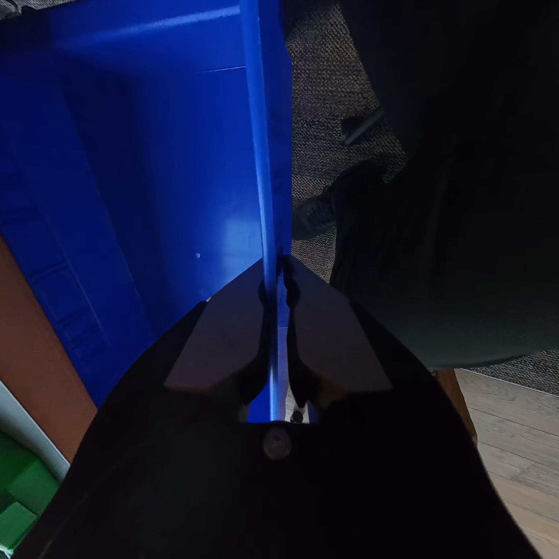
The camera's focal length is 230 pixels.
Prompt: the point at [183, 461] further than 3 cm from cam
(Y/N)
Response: Y

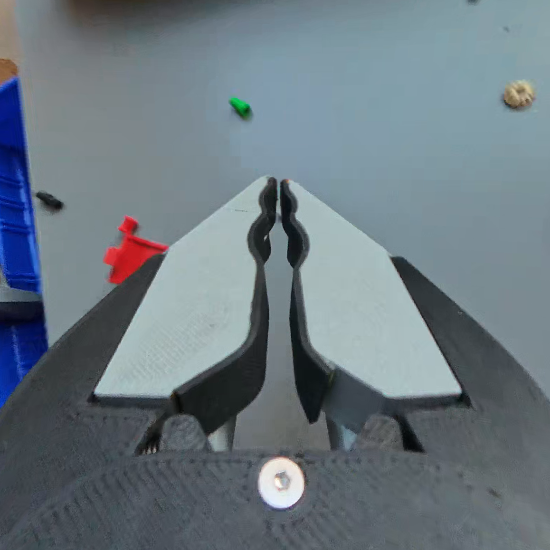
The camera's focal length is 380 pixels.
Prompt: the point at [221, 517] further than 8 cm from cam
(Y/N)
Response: N

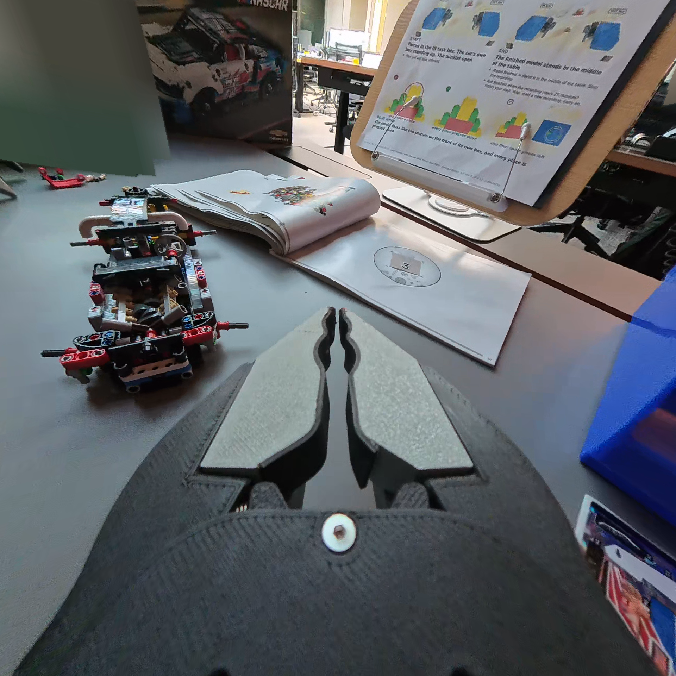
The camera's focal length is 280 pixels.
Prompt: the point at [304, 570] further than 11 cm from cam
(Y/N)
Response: N

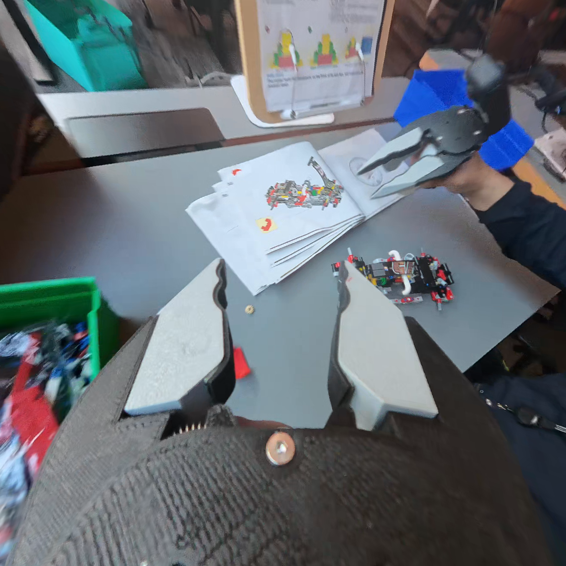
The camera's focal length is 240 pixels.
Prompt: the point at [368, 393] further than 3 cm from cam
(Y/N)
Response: Y

